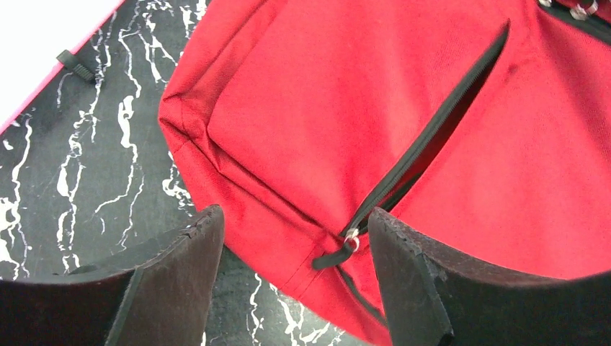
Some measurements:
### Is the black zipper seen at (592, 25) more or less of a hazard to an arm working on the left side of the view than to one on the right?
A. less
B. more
A.

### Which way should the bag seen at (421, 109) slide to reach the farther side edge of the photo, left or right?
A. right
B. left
B.

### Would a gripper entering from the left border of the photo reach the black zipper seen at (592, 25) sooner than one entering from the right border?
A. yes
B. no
B.

